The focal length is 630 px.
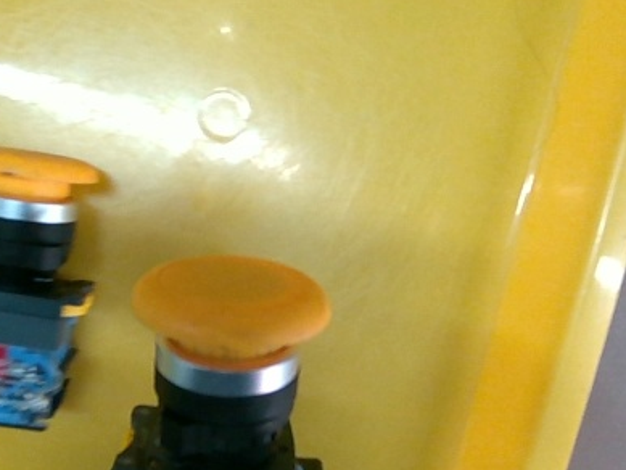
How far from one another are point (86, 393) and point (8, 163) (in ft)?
0.268

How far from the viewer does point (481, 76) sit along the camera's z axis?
21.8 cm

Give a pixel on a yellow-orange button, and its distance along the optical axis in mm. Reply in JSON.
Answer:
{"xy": [229, 366], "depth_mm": 117}

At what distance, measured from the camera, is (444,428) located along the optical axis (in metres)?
0.227

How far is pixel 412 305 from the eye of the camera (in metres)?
0.220

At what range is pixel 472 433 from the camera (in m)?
0.225

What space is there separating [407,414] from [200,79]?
5.34 inches

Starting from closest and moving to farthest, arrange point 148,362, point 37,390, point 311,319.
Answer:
point 311,319 < point 37,390 < point 148,362

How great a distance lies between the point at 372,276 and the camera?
216mm

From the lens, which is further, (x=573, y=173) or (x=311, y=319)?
(x=573, y=173)

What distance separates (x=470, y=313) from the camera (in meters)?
0.225

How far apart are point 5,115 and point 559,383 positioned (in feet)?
0.644

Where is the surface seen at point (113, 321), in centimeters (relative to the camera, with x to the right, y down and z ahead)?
(-6.6, 2.8, 19.9)

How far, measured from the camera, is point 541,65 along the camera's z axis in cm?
22.2

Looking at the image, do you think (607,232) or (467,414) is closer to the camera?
(607,232)

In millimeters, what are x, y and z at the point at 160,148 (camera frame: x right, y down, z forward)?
(-49, -27, 197)

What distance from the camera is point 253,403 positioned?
0.390 feet

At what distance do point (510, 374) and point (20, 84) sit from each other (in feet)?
0.614
